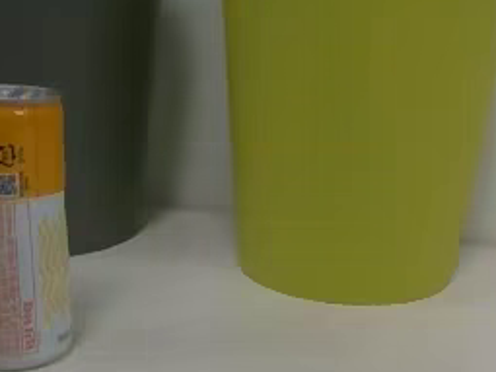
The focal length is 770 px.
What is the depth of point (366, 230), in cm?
48.2
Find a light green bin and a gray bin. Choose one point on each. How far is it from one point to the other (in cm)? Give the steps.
Light green bin: pixel (368, 104), depth ≈ 45.0 cm
Gray bin: pixel (59, 14), depth ≈ 47.3 cm
Offset across the image ≈ 20.2 cm
Depth offset = 47.3 - 45.0 = 2.3 cm
Distance = √(offset across the image² + depth offset²) = √(20.2² + 2.3²) = 20.3 cm
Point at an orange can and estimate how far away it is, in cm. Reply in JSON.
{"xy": [10, 226], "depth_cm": 34.7}
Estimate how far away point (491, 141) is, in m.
0.623
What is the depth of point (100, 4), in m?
0.486
